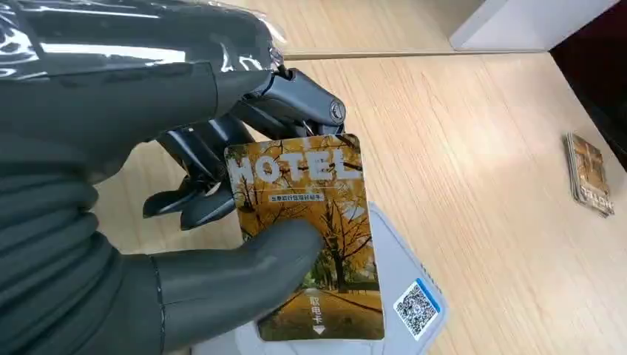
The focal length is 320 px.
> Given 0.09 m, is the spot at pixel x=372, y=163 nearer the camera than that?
no
